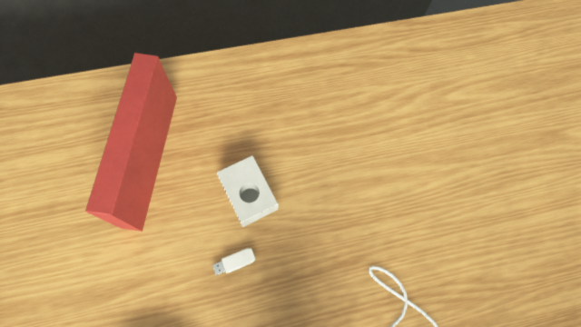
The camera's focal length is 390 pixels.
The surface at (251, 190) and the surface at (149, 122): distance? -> ~14 cm
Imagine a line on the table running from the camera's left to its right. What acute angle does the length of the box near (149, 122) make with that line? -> ~82°
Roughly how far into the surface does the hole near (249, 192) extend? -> ~2 cm
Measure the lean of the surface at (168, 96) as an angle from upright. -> ~0°
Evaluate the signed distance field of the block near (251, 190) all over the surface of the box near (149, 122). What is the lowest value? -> ~8 cm
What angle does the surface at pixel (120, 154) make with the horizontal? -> ~0°
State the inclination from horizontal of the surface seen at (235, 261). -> ~0°
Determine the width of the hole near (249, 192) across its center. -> ~2 cm
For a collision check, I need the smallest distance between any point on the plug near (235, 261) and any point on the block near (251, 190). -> ~3 cm
